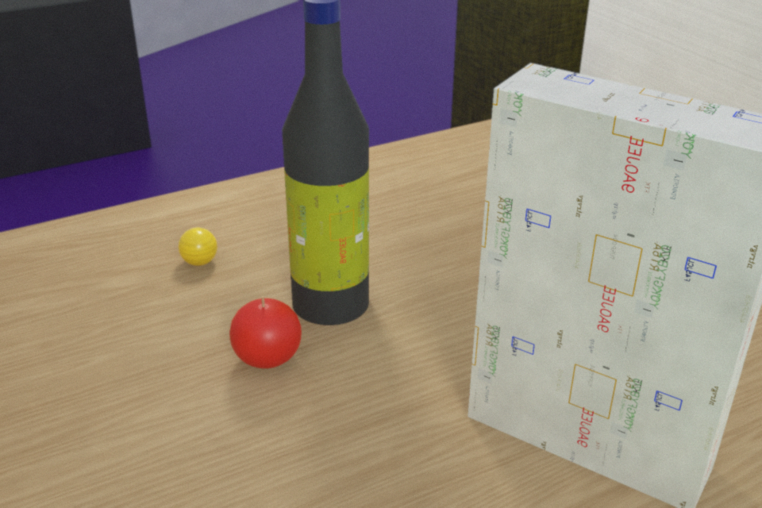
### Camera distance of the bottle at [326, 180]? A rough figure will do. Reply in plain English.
75 centimetres from the camera.

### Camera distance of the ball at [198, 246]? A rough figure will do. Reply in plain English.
90 centimetres from the camera.

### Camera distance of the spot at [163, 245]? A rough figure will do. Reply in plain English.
96 centimetres from the camera.

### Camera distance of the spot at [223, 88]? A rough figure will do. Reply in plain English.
309 centimetres from the camera.

